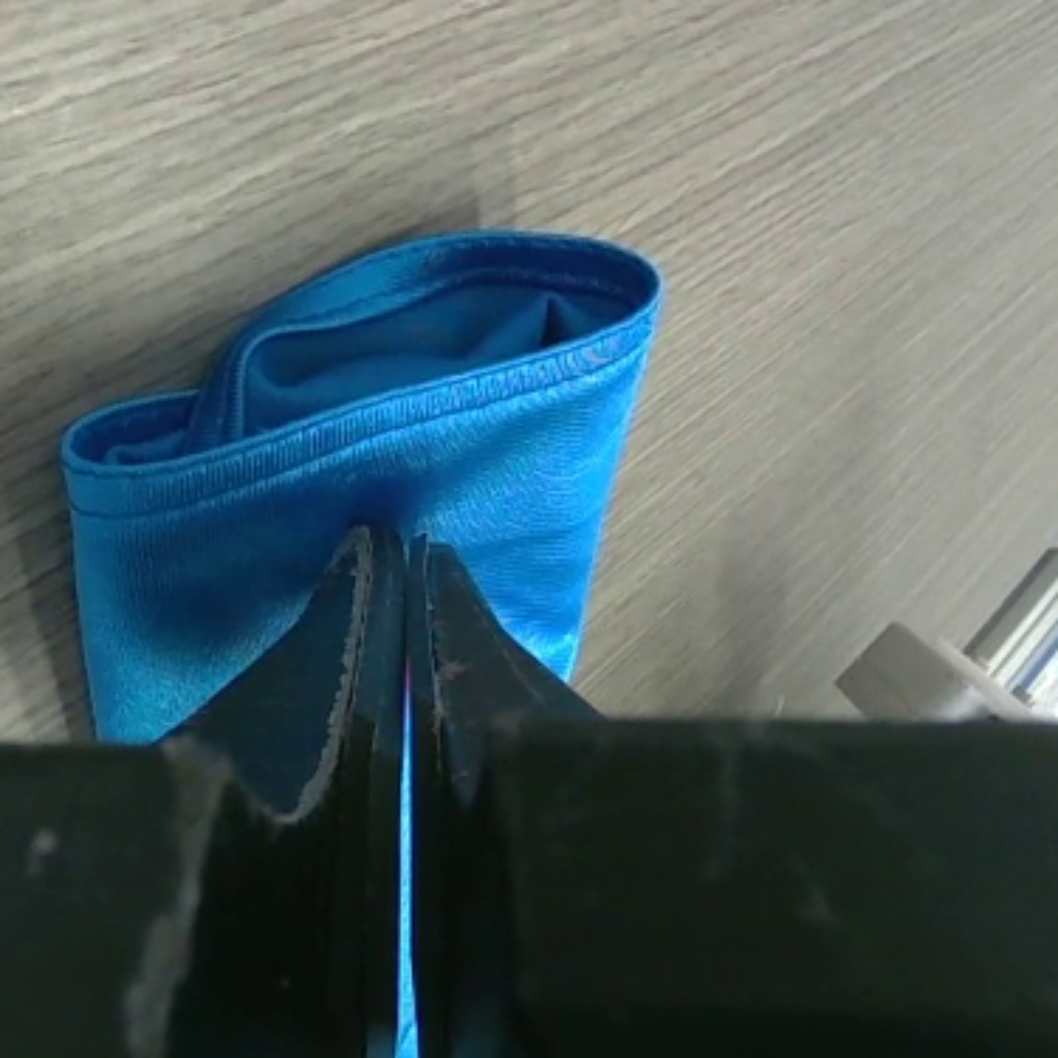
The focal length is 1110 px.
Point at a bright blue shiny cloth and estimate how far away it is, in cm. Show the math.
Pixel: (438, 390)
Edge pixels: (75, 522), (622, 437)
Apparent span = √((622 - 75)² + (522 - 437)²) = 554 px
Physical span ≈ 7.3 cm
Distance = focal length · physical span / apparent span = 1110 · 7.3 / 554 = 14.6 cm
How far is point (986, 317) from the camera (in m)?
0.350
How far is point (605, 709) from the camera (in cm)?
25.7
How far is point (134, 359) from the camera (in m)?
0.135
